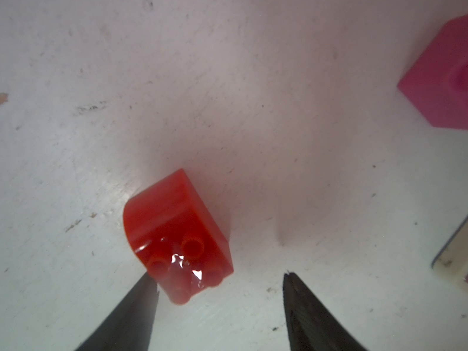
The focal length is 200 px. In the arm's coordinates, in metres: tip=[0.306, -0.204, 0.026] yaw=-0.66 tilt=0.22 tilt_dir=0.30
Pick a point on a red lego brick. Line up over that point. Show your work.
Red lego brick: at (449, 84)
Spot straight below the gripper: (213, 261)
Error right in the image ~ 0.092 m
Error up in the image ~ 0.084 m
Image right, in the arm's axes = (cos(yaw), sin(yaw)) = (cos(-0.66), sin(-0.66)) = (0.790, -0.613)
Image up, in the arm's axes = (-sin(yaw), cos(yaw)) = (0.613, 0.790)
Move = error right * image right + error up * image up = 0.092 * (0.790, -0.613) + 0.084 * (0.613, 0.790) = (0.124, 0.010) m
Goal = tip + move = (0.306, -0.204) + (0.124, 0.010) = (0.430, -0.194) m
Length of the move = sqrt(0.124**2 + 0.010**2) = 0.124 m
Lined up before the move (within 0.02 m)? 0.124 >= 0.02, so no
